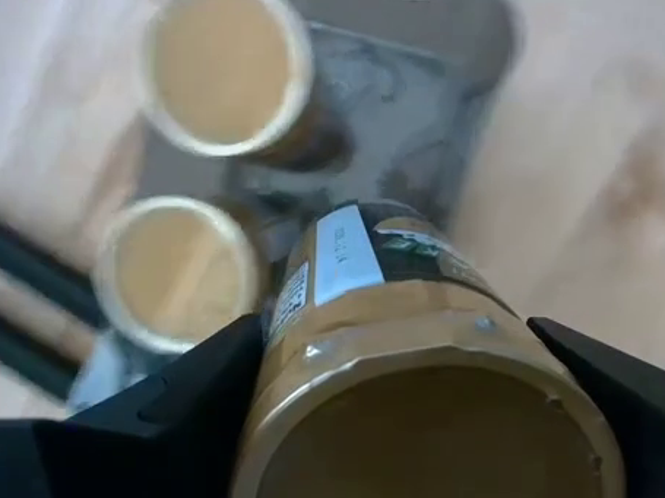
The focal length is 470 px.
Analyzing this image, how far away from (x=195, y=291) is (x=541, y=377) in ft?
0.46

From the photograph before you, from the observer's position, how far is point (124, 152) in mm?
289

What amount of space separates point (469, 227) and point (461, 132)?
0.05 metres

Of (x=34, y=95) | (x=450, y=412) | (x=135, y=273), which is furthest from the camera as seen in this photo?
(x=34, y=95)

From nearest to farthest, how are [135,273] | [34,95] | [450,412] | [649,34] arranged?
[450,412], [135,273], [649,34], [34,95]

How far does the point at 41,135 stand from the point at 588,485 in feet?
1.09

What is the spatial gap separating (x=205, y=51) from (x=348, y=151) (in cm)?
11.9

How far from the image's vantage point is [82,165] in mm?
293

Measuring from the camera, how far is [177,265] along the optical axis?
17.9 centimetres

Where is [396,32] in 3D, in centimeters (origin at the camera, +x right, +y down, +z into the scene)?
(3.6, -12.0, 26.2)

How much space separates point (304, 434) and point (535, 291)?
237 mm

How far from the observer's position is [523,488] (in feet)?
0.23

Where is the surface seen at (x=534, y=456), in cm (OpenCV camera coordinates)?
(2.9, 3.0, 6.7)

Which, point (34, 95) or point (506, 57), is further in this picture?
point (34, 95)

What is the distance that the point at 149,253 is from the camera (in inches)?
7.02

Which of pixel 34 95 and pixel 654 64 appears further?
pixel 34 95

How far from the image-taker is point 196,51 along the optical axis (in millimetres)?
165

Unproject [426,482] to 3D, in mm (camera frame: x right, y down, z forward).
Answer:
(14, 35, 70)

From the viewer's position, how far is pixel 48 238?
30.2cm

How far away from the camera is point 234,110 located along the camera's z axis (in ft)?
0.55

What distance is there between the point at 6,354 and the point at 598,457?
0.34 meters

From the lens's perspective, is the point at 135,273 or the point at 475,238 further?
the point at 475,238

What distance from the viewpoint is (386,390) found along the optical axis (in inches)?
2.56
